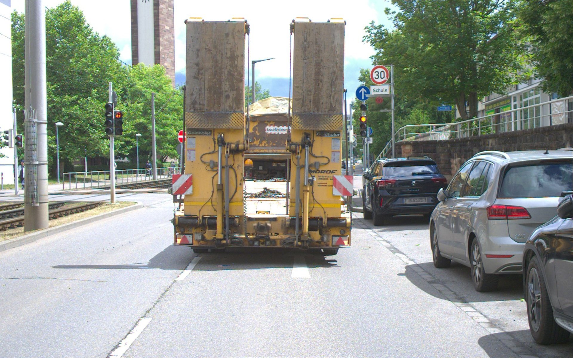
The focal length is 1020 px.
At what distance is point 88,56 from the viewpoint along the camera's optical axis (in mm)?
74362

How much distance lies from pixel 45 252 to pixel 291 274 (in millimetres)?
4935

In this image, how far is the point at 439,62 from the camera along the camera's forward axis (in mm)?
33161

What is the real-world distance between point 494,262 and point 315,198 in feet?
12.5

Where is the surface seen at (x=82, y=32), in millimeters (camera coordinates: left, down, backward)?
(14562, -10198, -73599)

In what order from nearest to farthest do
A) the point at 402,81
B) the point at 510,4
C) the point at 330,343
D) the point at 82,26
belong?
1. the point at 330,343
2. the point at 402,81
3. the point at 510,4
4. the point at 82,26

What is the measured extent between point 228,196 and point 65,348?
6.13 m

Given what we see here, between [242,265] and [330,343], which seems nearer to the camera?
[330,343]

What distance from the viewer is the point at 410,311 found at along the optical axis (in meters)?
10.5

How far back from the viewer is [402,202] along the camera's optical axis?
75.7ft

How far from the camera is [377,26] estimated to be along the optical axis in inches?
1362

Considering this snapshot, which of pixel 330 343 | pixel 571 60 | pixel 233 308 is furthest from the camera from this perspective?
pixel 571 60

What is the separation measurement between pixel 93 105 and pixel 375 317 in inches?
2526

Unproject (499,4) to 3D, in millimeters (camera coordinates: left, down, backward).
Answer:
(-7235, -5705, -34446)

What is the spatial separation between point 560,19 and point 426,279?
12.9 meters

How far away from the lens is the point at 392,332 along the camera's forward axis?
9249 mm

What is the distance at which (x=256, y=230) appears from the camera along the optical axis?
1449 centimetres

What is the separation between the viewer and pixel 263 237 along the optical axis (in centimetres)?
1446

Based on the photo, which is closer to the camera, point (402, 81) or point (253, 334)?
point (253, 334)

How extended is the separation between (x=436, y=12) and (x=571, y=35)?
9991mm

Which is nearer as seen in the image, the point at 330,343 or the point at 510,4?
the point at 330,343

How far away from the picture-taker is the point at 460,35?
106ft

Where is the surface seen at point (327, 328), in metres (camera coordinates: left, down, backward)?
(-0.40, 1.41, -9.49)
